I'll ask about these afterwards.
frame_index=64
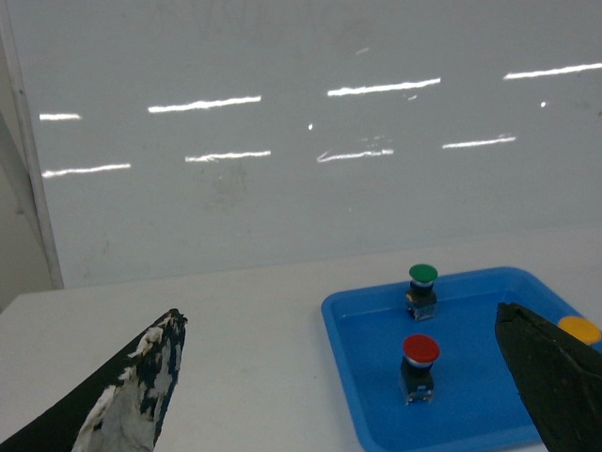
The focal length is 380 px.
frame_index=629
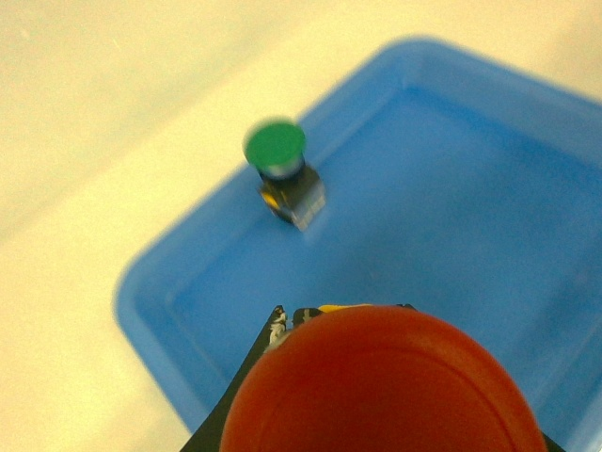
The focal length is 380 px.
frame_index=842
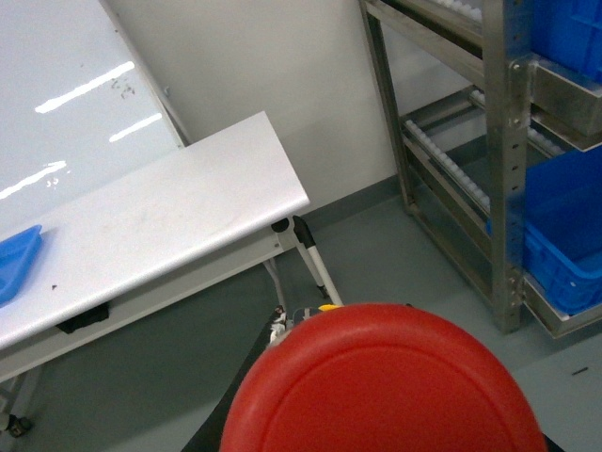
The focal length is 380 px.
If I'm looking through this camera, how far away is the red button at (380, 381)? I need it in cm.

6.0

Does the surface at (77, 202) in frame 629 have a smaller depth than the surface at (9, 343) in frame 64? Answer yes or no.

Yes

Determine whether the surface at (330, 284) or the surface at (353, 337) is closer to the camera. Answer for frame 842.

surface at (353, 337)

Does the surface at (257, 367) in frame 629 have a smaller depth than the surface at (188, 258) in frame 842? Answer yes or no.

Yes

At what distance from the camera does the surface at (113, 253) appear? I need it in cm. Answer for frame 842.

75.6

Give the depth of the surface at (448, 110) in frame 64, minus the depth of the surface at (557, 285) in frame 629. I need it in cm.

46.2

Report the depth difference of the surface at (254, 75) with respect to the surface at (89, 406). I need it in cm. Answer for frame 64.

58.3

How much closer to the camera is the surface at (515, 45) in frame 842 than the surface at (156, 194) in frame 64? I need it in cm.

9.8

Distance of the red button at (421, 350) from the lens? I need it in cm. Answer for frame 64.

39.3

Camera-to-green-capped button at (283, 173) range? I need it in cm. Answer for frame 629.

22.7

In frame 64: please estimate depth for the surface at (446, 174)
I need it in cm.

71.6

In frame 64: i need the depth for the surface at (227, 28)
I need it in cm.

63.0

